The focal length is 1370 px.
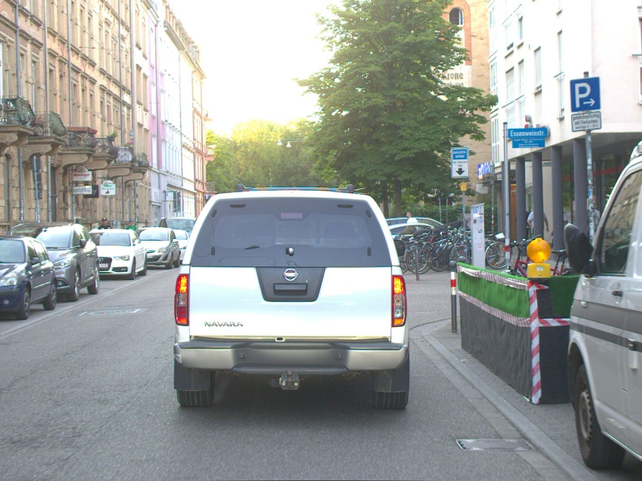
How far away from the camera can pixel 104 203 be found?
61503 mm

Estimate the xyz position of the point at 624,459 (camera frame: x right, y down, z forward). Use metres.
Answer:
(1.81, 1.30, 8.20)

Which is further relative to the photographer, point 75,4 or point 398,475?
point 75,4

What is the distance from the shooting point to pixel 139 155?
67879 millimetres

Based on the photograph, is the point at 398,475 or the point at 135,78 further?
the point at 135,78

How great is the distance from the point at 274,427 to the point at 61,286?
15.5 m

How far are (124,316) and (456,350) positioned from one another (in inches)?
322

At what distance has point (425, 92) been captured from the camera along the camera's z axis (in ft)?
184

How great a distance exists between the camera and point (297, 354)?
32.6ft

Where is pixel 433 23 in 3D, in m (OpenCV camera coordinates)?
(4.42, -8.45, 53.82)

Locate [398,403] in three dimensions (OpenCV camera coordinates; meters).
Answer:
(0.60, 1.26, 10.69)

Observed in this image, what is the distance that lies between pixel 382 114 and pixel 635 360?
155ft

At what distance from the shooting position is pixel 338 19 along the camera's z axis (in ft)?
179

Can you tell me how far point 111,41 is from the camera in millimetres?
65096

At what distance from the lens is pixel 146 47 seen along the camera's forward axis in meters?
78.3

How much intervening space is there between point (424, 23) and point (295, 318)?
46571 mm

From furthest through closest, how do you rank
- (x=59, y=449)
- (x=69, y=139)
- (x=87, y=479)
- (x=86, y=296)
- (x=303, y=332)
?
1. (x=69, y=139)
2. (x=86, y=296)
3. (x=303, y=332)
4. (x=59, y=449)
5. (x=87, y=479)

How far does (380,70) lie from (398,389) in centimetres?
4237

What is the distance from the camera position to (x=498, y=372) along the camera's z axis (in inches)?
549

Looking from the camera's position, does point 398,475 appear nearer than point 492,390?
Yes

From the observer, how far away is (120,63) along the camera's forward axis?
226 ft

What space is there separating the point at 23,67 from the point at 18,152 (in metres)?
3.06

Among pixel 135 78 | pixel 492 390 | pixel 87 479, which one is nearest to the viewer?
pixel 87 479
